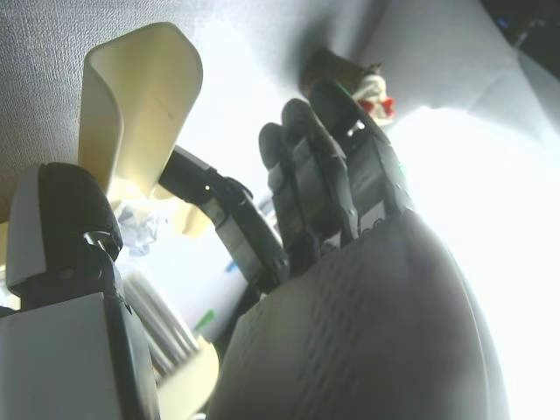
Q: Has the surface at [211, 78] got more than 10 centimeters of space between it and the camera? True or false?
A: True
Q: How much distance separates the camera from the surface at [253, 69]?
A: 19.8 centimeters
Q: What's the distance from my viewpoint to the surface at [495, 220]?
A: 31.4 centimeters
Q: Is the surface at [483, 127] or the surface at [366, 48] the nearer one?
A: The surface at [483, 127]
